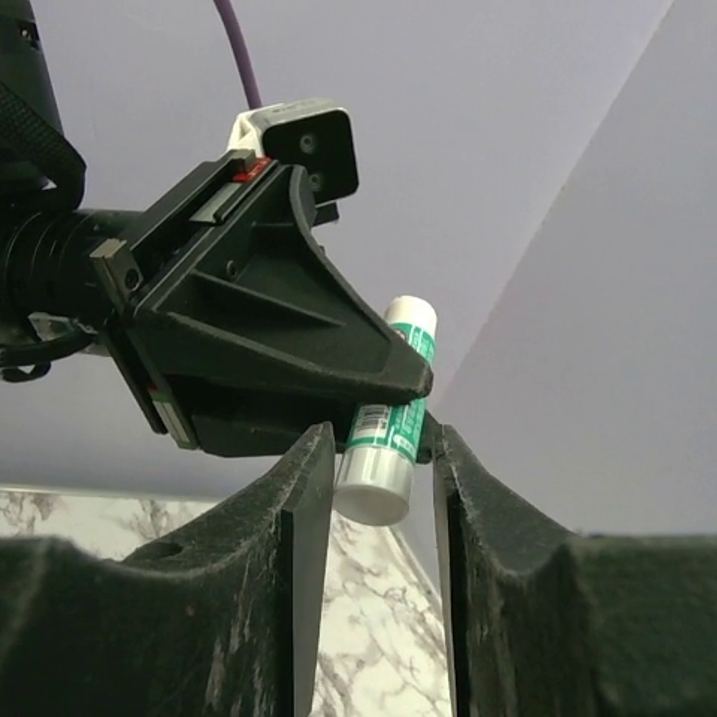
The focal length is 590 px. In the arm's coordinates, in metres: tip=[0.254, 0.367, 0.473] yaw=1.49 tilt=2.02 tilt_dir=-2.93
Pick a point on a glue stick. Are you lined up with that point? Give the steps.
Glue stick: pixel (374, 478)
Spot straight below the gripper: (383, 446)
Offset right in the image ~ 0.001 m
Offset up in the image ~ -0.008 m
Image right, in the arm's axes = (cos(yaw), sin(yaw)) = (cos(1.49), sin(1.49)) = (0.081, 0.997)
Image up, in the arm's axes = (-sin(yaw), cos(yaw)) = (-0.997, 0.081)
Move = offset right * image right + offset up * image up = 0.001 * (0.081, 0.997) + (-0.008) * (-0.997, 0.081) = (0.008, 0.000) m
Goal = tip + move = (0.254, 0.367) + (0.008, 0.000) = (0.262, 0.367) m
Length of the move = sqrt(0.008**2 + 0.000**2) = 0.008 m
Lined up (within 0.02 m)? 0.008 < 0.02, so yes
